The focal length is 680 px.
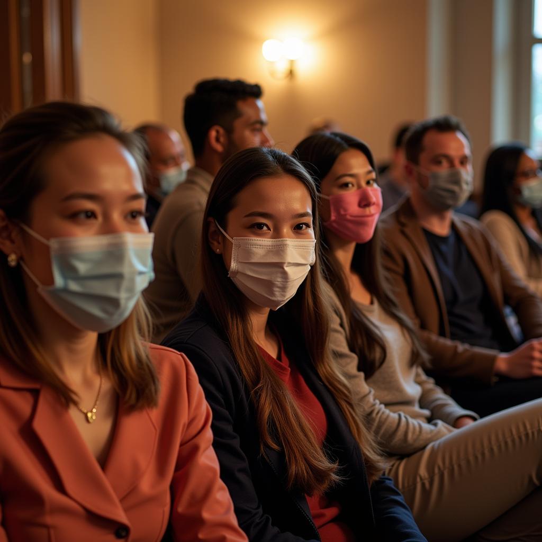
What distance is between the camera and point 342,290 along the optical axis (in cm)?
199

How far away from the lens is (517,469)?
178 centimetres

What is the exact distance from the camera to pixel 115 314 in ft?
3.71

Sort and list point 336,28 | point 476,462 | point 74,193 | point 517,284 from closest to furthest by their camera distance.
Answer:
1. point 74,193
2. point 476,462
3. point 517,284
4. point 336,28

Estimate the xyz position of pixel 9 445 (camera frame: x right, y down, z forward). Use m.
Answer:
(-0.40, 0.27, 1.04)

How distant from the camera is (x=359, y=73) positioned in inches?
227

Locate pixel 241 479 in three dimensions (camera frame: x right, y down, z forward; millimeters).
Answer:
(-59, 410, 1346)

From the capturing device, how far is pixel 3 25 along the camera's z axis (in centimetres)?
407

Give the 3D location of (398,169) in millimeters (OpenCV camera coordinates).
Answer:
(932, -743, 4992)

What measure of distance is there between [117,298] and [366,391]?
3.12ft

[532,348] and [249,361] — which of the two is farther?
[532,348]

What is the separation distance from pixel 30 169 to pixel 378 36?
507 centimetres

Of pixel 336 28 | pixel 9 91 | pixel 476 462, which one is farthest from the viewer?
pixel 336 28

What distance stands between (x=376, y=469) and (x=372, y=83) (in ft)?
15.2

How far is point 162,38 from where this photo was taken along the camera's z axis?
20.5 feet

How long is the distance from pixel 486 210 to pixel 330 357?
234 cm

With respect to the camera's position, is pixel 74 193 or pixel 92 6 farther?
pixel 92 6

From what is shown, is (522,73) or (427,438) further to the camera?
(522,73)

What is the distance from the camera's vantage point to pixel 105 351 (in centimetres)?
123

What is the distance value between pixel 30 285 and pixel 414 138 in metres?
2.17

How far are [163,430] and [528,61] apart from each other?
5.75 meters

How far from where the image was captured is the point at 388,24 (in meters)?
5.59

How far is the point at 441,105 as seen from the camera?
579 centimetres
